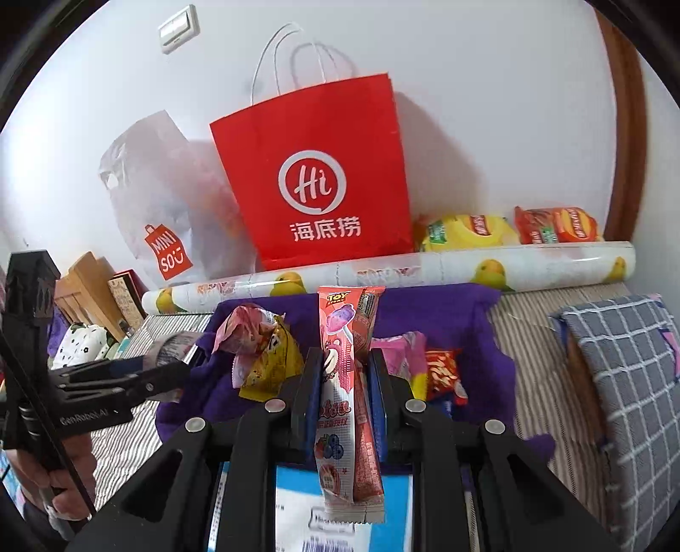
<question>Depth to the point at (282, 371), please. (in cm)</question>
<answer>It's roughly 21.6 cm from the lens.</answer>
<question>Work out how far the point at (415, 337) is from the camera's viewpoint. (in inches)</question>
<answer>About 8.5 in.</answer>
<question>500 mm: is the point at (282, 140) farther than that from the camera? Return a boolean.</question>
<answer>False</answer>
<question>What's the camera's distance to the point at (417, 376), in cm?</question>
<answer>The depth is 18.4 cm.</answer>
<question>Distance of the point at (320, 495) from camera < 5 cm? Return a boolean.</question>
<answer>False</answer>
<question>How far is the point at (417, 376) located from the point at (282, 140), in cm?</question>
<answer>My estimate is 28.0 cm.</answer>
